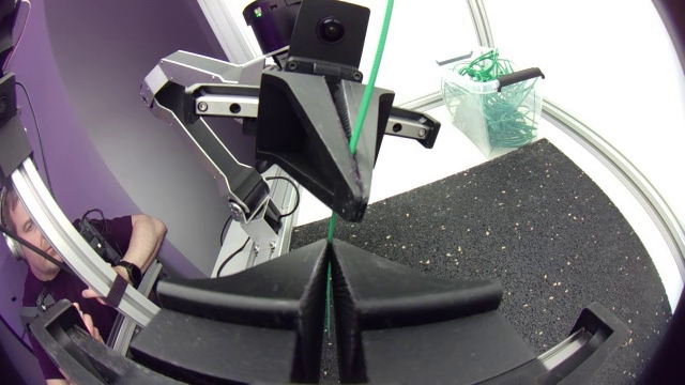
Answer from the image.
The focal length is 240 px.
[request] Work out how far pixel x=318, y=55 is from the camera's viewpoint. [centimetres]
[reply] Its depth is about 14.2 centimetres.
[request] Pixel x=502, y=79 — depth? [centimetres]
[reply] About 29.4 centimetres from the camera.
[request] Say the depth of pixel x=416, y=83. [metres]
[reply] I'd estimate 0.699 metres.
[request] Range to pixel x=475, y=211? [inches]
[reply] Pixel x=475, y=211 sits about 13.4 inches away.
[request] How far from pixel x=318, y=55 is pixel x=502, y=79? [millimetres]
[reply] 329 millimetres or so.
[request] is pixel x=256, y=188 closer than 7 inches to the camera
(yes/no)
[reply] no
